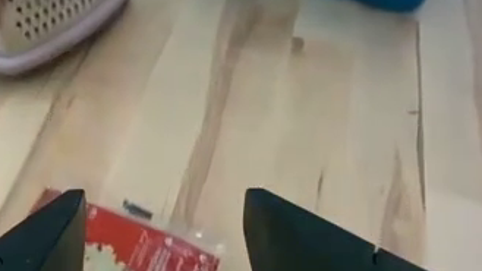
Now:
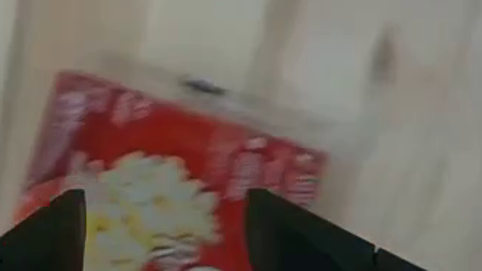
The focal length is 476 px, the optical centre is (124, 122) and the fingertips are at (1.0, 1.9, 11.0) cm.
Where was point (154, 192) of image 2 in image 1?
[90, 270]
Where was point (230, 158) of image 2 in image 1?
[150, 252]
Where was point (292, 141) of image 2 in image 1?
[195, 245]
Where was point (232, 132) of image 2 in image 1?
[153, 234]
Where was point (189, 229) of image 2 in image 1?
out of view
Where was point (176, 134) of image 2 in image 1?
[112, 232]
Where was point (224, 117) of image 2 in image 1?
[148, 224]
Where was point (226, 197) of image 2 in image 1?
out of view
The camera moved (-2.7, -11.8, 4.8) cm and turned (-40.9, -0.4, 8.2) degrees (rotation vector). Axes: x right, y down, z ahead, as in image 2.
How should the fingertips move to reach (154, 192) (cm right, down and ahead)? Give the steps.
Same point in image 1: (90, 270)
Lens distortion: small
Without the rotation = (90, 270) rotated by (40.9, 0.4, -8.2) degrees = (89, -81)
Disparity in y = -81 − 192 = -273 px
Pixels from centre = -81 − 122 = -203 px
Depth = (focal length × move down − pixels from centre × move ahead) / disparity = (476 × (-11.8) − (-203) × 4.8) / (-273) = (-5616.8 − (-974.4)) / (-273) = -4642.4 / (-273) = 17.0 cm
Right of the camera = (x − centre x) × depth / focal length = (154 − 124) × 17.0 / 476 = 1.1 cm
Down from the camera = (y − centre y) × depth / focal length = (192 − 122) × 17.0 / 476 = 2.5 cm
Offset = (right, down, depth) − fingertips = (1.1, 2.5, 17.0) − (1.0, 1.9, 11.0) = (0.1, 0.6, 6.0) cm
Between the fingers? no
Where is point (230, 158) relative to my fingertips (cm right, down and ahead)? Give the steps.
Same point in image 1: (150, 252)
Lens distortion: small
Without the rotation = (150, 252) rotated by (40.9, 0.4, -8.2) degrees = (149, -111)
Disparity in y = -111 − 158 = -269 px
Pixels from centre = -111 − 122 = -233 px
Depth = (focal length × move down − pixels from centre × move ahead) / disparity = (476 × (-11.8) − (-233) × 4.8) / (-269) = (-5616.8 − (-1118.4)) / (-269) = -4498.4 / (-269) = 16.7 cm
Right of the camera = (x − centre x) × depth / focal length = (230 − 124) × 16.7 / 476 = 3.7 cm
Down from the camera = (y − centre y) × depth / focal length = (158 − 122) × 16.7 / 476 = 1.3 cm
Offset = (right, down, depth) − fingertips = (3.7, 1.3, 16.7) − (1.0, 1.9, 11.0) = (2.7, -0.6, 5.7) cm
Between the fingers? no
